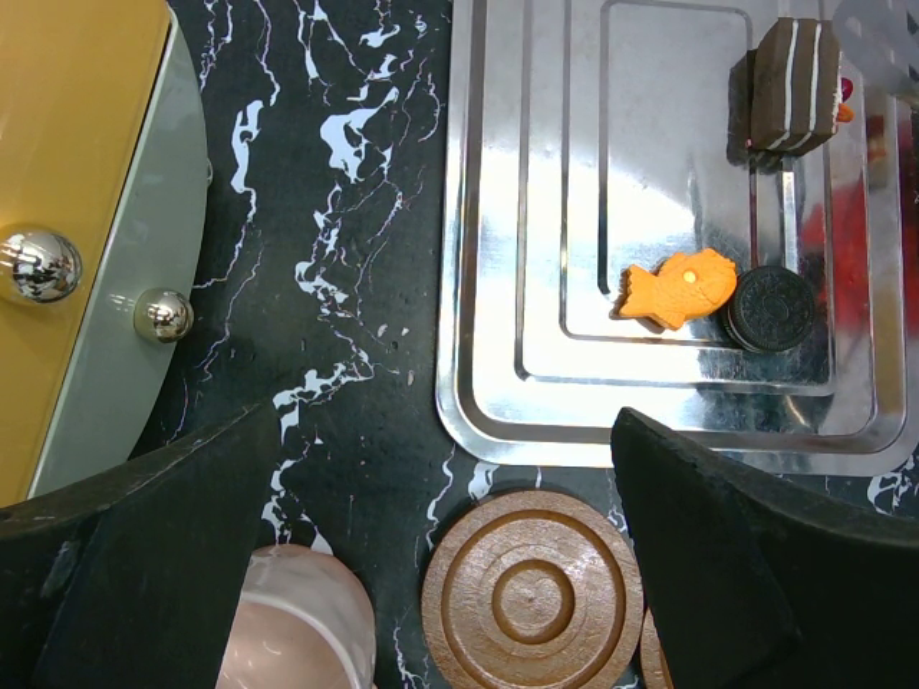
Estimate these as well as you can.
Operator: How far are the tips of the gripper jaws from the orange fish sweet (cm)?
Robot: Roughly 19 cm.
